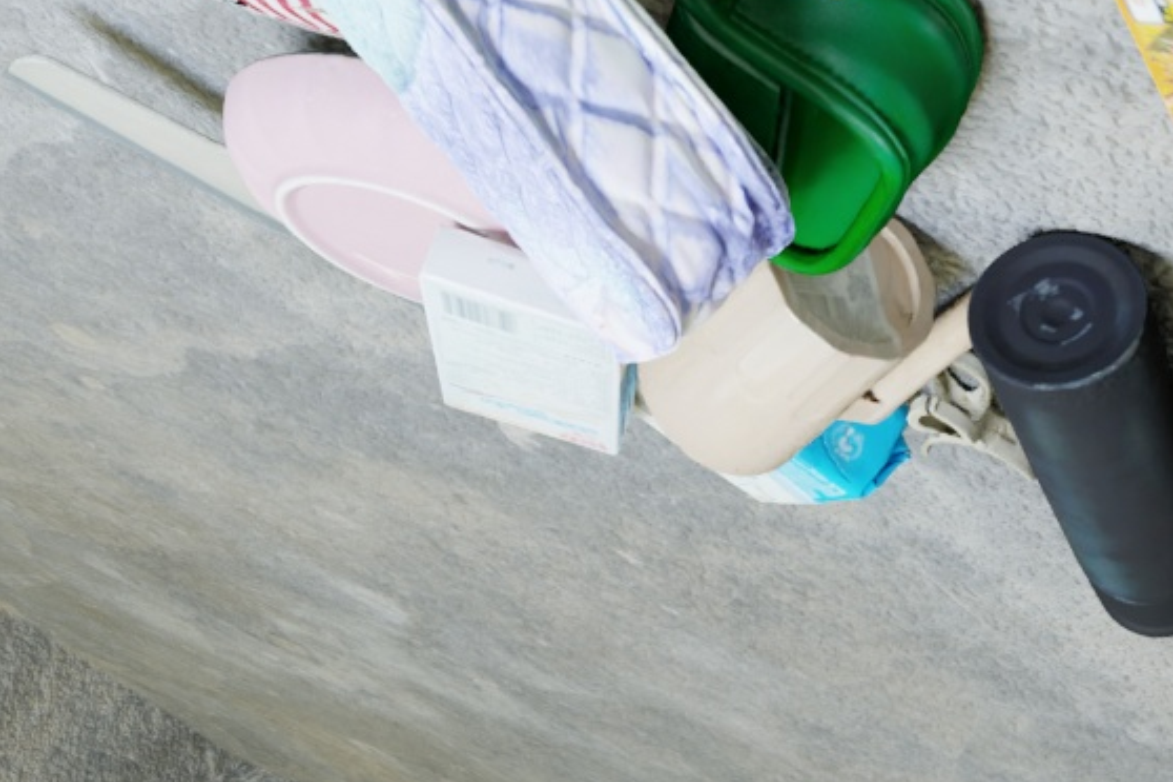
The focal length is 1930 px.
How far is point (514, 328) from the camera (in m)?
0.809
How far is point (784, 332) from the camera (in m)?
0.747
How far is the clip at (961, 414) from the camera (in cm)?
86.9
